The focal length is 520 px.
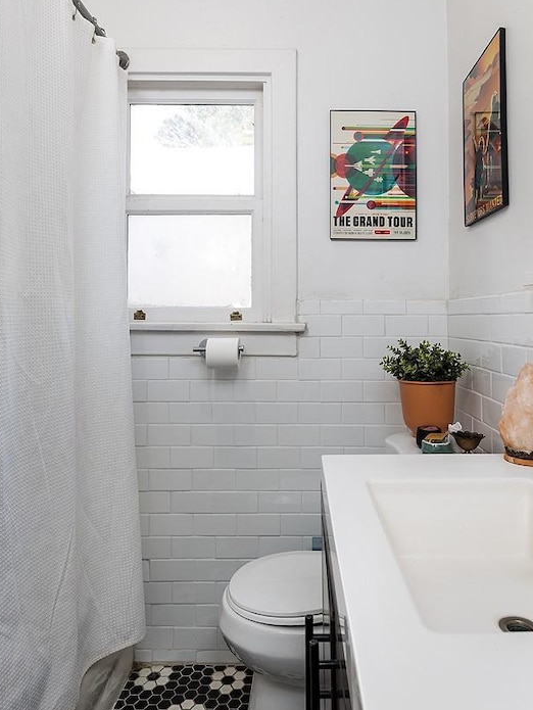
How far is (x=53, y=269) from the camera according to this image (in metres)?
1.24

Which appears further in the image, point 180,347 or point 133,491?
point 180,347

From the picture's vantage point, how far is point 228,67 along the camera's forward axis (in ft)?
6.11

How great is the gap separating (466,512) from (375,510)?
0.24m

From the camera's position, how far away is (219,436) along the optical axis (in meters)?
1.89

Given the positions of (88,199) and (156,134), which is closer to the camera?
(88,199)

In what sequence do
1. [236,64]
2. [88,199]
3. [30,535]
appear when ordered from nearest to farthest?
[30,535] < [88,199] < [236,64]

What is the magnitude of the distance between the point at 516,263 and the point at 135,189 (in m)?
1.34

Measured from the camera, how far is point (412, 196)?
1877mm

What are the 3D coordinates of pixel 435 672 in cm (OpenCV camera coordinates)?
(15, 29, 48)

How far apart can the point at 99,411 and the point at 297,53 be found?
4.67ft

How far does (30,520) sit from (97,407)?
40 centimetres

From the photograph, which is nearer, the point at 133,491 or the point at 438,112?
the point at 133,491

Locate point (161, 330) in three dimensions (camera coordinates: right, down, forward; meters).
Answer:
(-0.38, -0.09, 1.87)

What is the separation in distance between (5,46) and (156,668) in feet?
6.34

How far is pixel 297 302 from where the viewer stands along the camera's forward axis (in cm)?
189

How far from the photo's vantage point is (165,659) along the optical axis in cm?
187

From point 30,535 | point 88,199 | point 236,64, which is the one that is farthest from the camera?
point 236,64

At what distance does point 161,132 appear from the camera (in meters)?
1.96

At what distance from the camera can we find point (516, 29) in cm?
132

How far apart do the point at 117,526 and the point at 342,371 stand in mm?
921

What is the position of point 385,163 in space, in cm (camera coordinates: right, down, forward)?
(42, -68, 187)

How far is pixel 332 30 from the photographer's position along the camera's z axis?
6.15 feet
